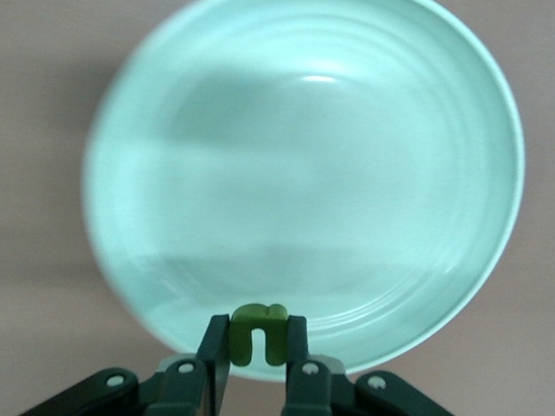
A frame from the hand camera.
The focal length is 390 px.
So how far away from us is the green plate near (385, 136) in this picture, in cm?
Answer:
Somewhere near 19.1cm.
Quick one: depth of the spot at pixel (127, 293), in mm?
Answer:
Looks like 190mm.
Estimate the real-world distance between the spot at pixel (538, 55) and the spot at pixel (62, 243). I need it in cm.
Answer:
It comes to 25.7cm.
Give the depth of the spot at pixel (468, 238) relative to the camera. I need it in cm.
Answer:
Depth: 20.4cm.
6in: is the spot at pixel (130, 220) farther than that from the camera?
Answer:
yes
